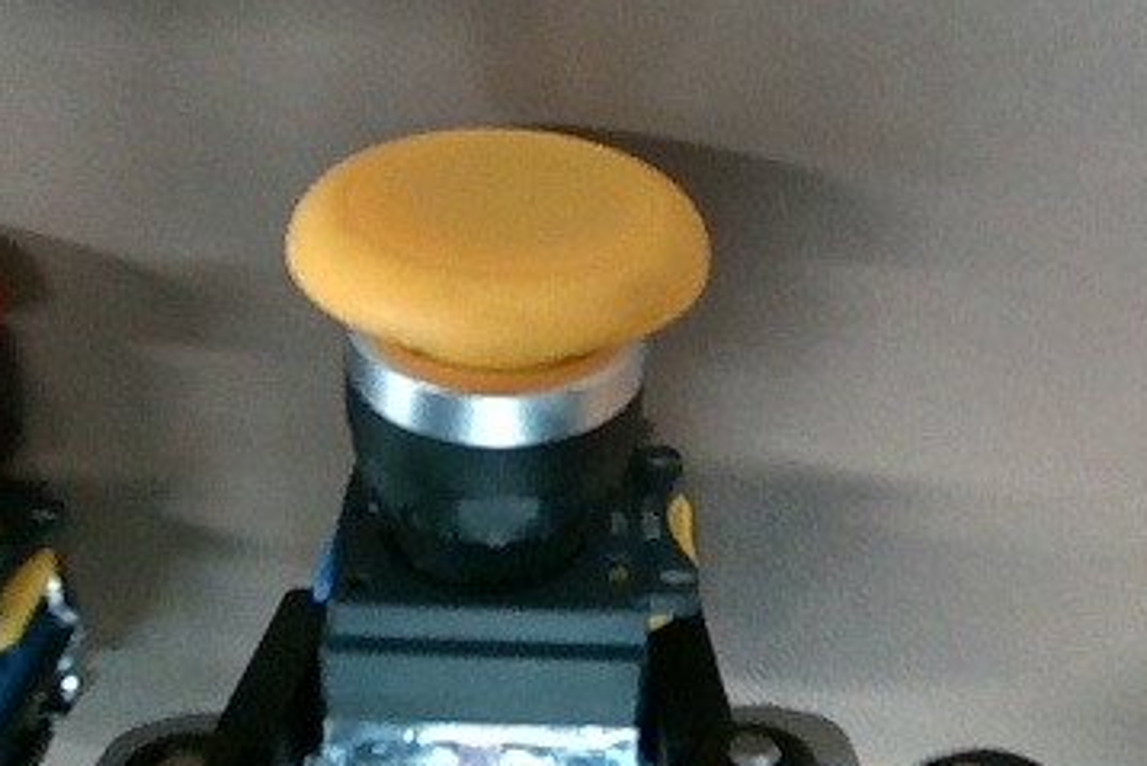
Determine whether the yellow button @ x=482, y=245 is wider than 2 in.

No

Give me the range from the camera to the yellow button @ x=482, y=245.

The depth is 0.110 m.

